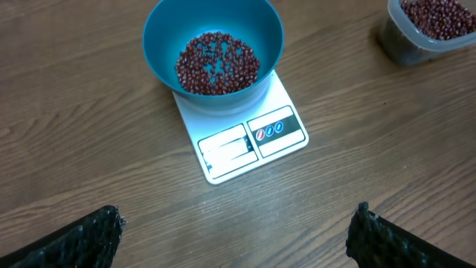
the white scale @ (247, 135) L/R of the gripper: right
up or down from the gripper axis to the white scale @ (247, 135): down
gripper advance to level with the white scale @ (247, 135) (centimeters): 23
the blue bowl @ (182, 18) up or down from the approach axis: up
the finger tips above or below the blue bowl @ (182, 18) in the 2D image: below
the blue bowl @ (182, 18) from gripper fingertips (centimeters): 31
